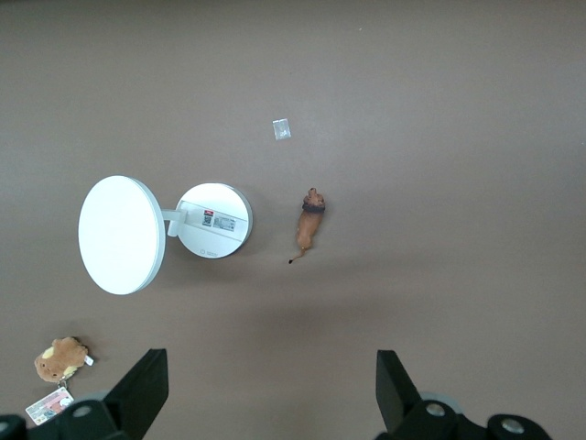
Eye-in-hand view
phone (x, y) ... No phone visible
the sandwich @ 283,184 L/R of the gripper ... Not found
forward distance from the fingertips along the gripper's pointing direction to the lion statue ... 36.1 centimeters
